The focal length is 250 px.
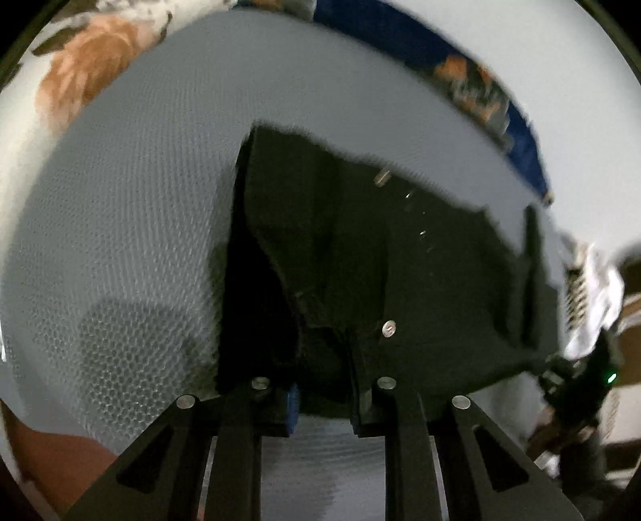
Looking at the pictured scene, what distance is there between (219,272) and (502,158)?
631mm

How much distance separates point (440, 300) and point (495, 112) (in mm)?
479

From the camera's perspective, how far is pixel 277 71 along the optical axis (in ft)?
0.72

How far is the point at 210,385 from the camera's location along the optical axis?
0.14 meters

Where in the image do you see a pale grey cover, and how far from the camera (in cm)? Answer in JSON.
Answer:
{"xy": [160, 180], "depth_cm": 15.6}

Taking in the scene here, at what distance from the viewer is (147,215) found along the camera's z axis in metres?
0.15

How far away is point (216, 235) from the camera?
0.549 ft

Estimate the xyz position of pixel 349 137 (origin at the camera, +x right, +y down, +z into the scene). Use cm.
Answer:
(3.1, -14.1, 23.5)

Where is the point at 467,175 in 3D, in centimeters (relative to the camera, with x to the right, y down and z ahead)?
(23.1, -14.9, 31.9)

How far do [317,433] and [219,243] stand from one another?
16.3cm

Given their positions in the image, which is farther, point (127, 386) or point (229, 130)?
point (229, 130)

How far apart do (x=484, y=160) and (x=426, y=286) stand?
1.174ft

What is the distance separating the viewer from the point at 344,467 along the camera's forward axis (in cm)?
16.5

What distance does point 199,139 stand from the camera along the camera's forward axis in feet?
0.57

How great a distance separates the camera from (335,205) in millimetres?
183

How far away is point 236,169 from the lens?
179mm

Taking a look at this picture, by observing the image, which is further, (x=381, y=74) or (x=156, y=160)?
(x=381, y=74)

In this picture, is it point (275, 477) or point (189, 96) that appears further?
point (189, 96)
